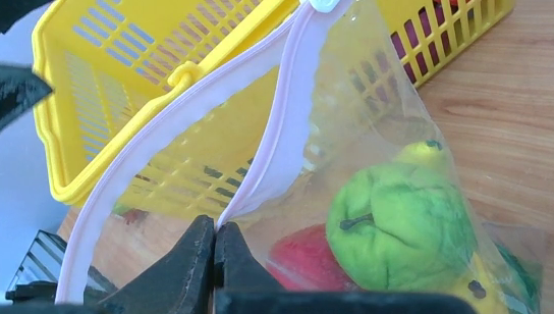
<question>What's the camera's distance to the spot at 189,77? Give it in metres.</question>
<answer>0.302</answer>
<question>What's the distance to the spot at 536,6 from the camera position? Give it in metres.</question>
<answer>0.461</answer>
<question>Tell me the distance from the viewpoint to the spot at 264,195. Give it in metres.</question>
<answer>0.152</answer>
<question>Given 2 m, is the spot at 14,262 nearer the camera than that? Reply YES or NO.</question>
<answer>YES</answer>
